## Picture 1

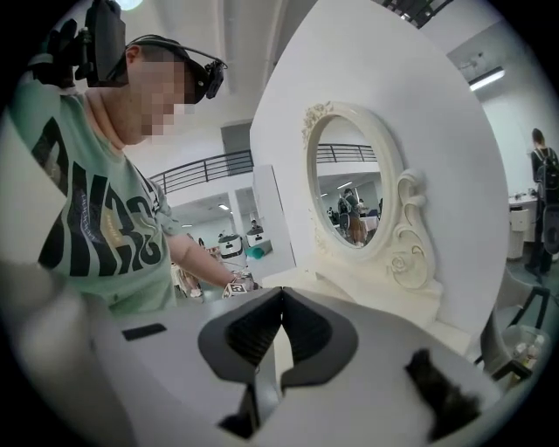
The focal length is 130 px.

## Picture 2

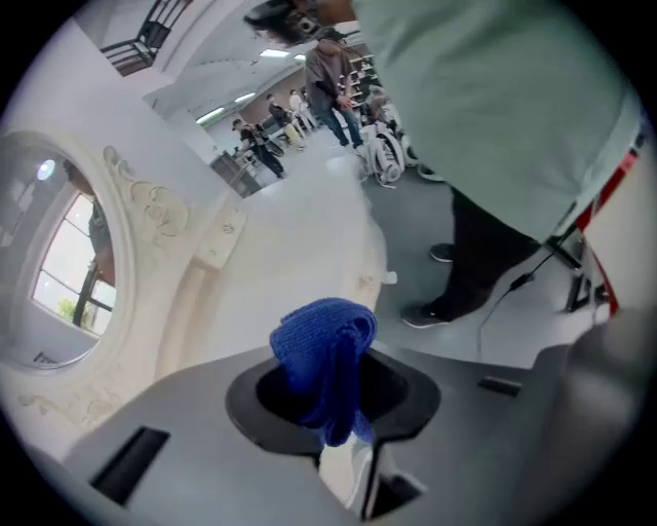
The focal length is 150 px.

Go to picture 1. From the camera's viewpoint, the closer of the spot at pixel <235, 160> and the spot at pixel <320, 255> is the spot at pixel <320, 255>.
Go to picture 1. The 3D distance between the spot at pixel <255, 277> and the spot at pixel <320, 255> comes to one hundred fifteen centimetres.
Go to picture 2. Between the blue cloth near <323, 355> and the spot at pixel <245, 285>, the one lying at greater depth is the spot at pixel <245, 285>.
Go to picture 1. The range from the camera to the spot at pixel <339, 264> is sixty-four centimetres.
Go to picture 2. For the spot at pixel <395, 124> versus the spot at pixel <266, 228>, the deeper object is the spot at pixel <395, 124>.
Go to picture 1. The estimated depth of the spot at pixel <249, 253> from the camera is one hundred seventy-two centimetres.
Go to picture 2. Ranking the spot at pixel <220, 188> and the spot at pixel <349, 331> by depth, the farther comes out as the spot at pixel <220, 188>.
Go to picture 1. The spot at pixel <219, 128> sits three hundred eighty-four centimetres from the camera.
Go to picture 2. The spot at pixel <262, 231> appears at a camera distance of thirty-two centimetres.
